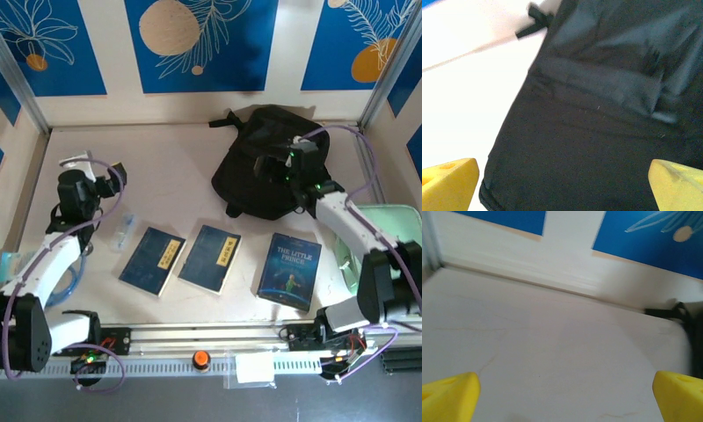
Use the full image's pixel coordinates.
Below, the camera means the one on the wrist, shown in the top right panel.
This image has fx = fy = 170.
The black fabric at (575,145) closer than 8 inches to the fingertips?
[1] Yes
[2] No
1
